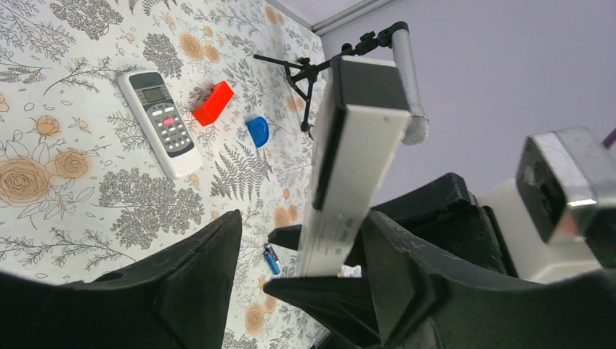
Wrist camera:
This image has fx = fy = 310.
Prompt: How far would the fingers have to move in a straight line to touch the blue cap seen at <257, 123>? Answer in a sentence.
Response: It's 41.4 cm.

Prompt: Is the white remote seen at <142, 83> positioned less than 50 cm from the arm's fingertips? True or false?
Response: True.

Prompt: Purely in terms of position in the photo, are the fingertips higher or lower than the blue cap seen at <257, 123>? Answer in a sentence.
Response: In the photo, the fingertips appear lower than the blue cap seen at <257, 123>.

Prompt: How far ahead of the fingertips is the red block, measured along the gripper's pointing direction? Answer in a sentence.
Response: The red block is 26.3 cm ahead.

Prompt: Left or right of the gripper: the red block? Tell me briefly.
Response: Confirmed: left.

